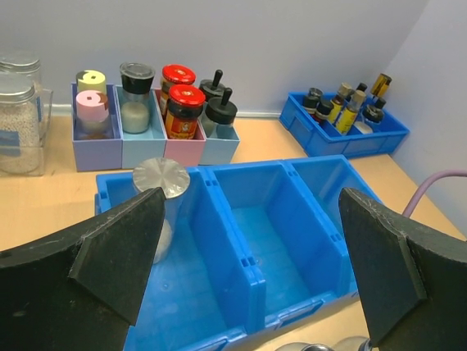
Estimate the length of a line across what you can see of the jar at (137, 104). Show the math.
Physical size ≈ 13.7 cm
Opposite edges: (137, 63), (137, 133)
Size in the image = 133 - 63 = 70 px
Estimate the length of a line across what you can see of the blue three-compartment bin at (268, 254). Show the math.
Physical size ≈ 24.2 cm
Opposite edges: (241, 164), (255, 331)
Size in the image = √((255 - 241)² + (331 - 164)²) = 168 px
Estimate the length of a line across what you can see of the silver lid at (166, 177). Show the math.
Physical size ≈ 6.7 cm
Opposite edges: (133, 169), (189, 184)
Size in the image = √((189 - 133)² + (184 - 169)²) = 58 px
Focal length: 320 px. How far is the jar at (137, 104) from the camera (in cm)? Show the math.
Distance from the camera = focal length × physical size / size in the image = 320 × 13.7 / 70 = 62.6 cm
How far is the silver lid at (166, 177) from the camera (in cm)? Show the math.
Distance from the camera = focal length × physical size / size in the image = 320 × 6.7 / 58 = 37.0 cm
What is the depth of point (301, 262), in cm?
53.1
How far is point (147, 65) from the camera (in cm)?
60.8
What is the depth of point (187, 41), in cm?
65.9
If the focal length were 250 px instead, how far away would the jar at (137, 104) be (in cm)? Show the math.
Distance from the camera = focal length × physical size / size in the image = 250 × 13.7 / 70 = 48.9 cm
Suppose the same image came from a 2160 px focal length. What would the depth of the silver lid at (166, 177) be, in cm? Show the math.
Distance from the camera = focal length × physical size / size in the image = 2160 × 6.7 / 58 = 249.5 cm
